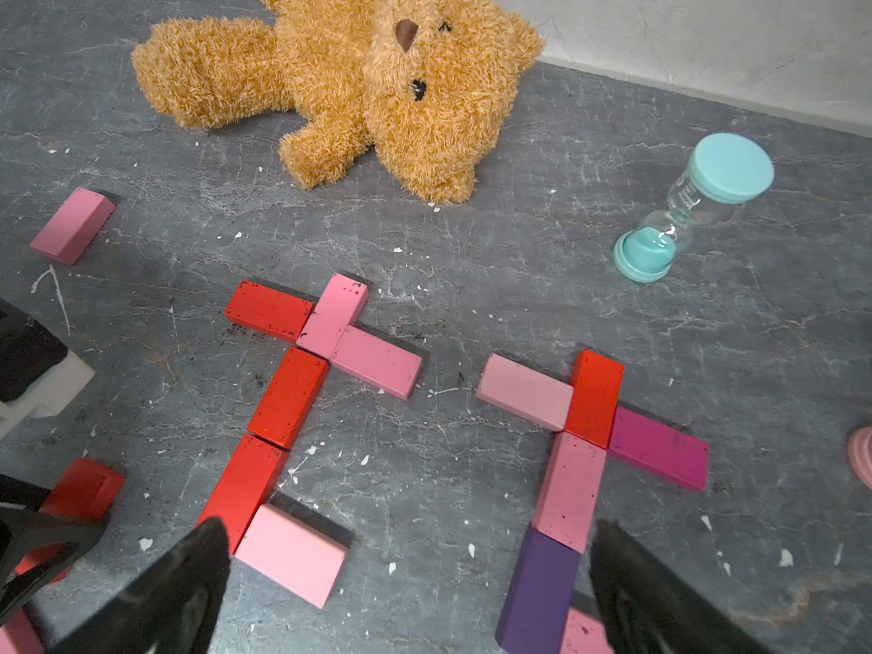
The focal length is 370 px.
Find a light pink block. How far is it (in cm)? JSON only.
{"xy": [286, 550], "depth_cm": 21.7}
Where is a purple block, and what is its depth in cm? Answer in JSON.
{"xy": [530, 632], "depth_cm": 20.2}
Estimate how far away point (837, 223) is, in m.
0.316
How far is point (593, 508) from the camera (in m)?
0.224
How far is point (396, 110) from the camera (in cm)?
27.2
